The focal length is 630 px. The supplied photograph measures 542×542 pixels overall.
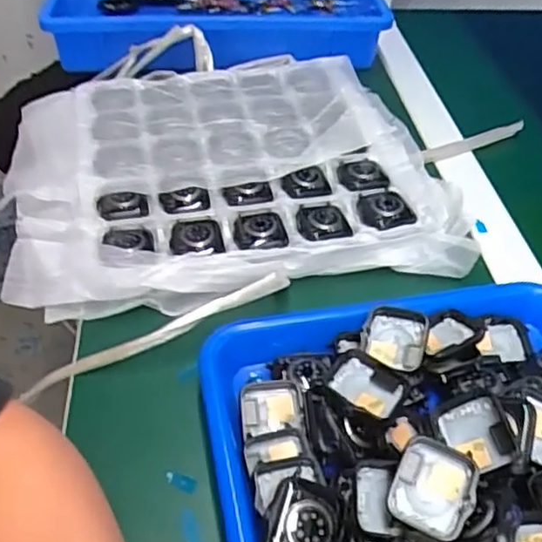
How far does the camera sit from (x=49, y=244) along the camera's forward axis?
0.456 m

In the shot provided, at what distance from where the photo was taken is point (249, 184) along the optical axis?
511 millimetres

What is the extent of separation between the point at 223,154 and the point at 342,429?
0.944 ft

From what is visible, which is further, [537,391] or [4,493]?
[537,391]

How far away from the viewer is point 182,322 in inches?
15.96

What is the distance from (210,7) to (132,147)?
1.221 ft

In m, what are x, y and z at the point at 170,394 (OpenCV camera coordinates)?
(-0.065, 0.080, 0.407)

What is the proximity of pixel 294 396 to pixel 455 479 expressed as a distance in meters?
0.103

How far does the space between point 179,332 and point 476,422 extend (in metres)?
0.188

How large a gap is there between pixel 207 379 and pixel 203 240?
0.410 ft

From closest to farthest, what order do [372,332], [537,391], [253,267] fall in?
[537,391], [372,332], [253,267]

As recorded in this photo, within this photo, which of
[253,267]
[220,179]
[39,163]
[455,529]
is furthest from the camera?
[39,163]

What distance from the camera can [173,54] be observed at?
0.684 m

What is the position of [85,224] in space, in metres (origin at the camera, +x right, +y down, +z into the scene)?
(-0.140, -0.035, 0.471)

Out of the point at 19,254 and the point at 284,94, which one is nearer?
the point at 19,254

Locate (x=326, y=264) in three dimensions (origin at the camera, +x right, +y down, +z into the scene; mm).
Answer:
(40, -5, 452)

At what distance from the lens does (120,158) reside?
53.9 centimetres

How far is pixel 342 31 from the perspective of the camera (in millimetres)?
676

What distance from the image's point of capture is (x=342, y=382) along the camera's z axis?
356mm

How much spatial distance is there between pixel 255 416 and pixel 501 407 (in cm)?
13.6

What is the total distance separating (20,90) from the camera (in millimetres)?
1187

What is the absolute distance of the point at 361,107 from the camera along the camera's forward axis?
22.90 inches

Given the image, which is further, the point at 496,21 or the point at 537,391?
the point at 496,21
